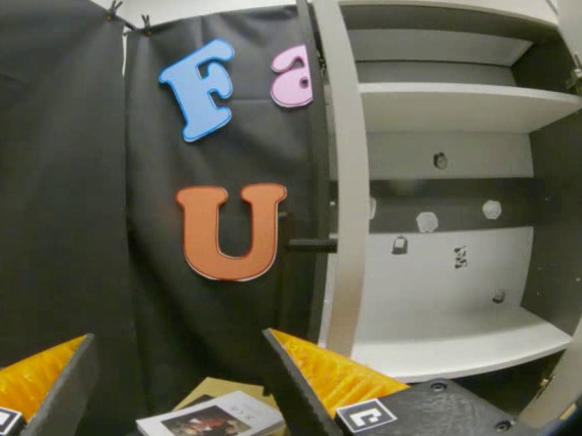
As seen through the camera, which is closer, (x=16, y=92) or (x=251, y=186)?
(x=16, y=92)

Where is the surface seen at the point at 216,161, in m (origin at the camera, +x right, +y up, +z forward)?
(-0.211, 0.186, 0.912)

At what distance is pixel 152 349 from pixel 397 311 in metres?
0.814

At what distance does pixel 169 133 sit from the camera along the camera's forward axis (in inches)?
35.81

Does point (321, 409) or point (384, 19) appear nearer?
point (321, 409)

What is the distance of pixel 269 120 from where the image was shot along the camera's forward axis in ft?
2.925

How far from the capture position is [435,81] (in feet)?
1.959

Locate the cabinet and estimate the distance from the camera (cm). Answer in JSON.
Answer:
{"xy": [452, 167], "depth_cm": 62.5}

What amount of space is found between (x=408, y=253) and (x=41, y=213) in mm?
805

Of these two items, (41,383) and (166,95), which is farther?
(166,95)

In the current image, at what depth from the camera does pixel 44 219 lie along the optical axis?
58.8 cm

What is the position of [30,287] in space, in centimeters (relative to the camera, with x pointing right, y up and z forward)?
(-55.6, -19.4, 54.1)

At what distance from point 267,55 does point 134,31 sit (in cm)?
48.9

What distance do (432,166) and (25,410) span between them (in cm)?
70.6

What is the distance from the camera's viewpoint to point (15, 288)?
19.78 inches

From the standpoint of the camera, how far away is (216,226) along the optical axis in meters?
0.928

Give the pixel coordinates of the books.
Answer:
[205, 433]

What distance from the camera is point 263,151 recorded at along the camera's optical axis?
905 millimetres

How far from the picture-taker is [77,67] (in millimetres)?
648
